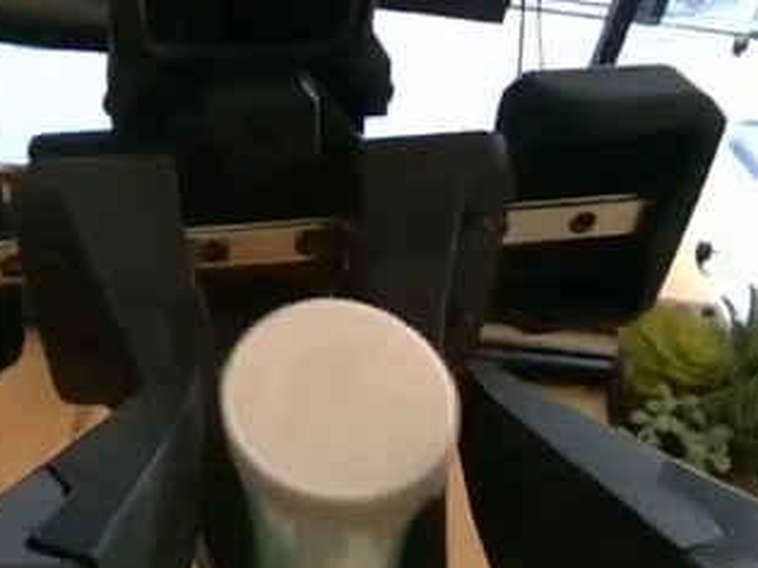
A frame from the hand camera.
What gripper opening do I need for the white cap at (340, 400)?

A gripper closing on the white cap at (340, 400) needs an opening of about 2.6 centimetres.

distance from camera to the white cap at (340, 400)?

The white cap at (340, 400) sits 8.6 centimetres from the camera.

